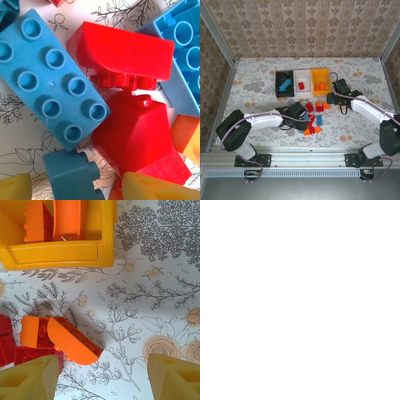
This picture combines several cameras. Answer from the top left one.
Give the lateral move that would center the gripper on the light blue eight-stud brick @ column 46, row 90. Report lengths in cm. 1.5 centimeters left.
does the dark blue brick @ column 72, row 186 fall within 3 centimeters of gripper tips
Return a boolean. True
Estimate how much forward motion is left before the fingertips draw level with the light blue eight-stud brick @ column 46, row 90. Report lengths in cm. Around 1.3 centimeters.
